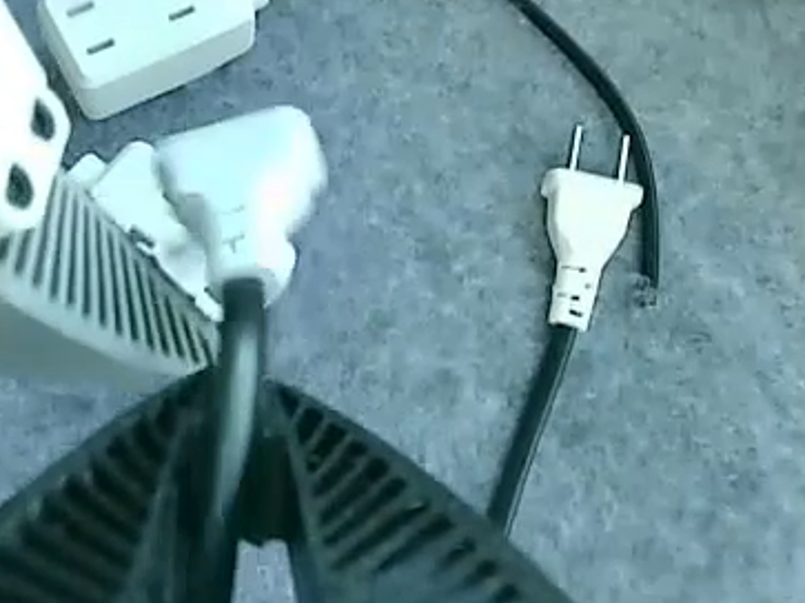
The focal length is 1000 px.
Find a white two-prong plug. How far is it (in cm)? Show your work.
Pixel: (590, 207)
Edges: (549, 212), (620, 243)
Size in the image = √((620 - 549)² + (243 - 212)²) = 77 px
True size ≈ 1.9 cm
Depth = focal length · true size / size in the image = 1000 · 1.9 / 77 = 24.7 cm
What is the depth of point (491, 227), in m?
0.26
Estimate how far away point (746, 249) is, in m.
0.26
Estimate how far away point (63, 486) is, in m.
0.10
